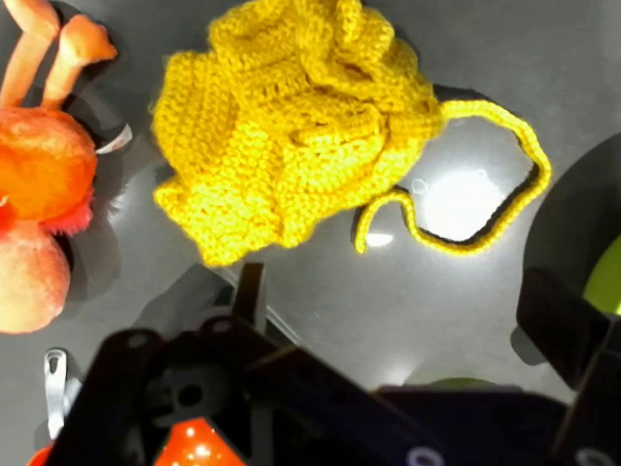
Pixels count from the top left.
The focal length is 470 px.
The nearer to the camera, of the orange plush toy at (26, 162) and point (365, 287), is the orange plush toy at (26, 162).
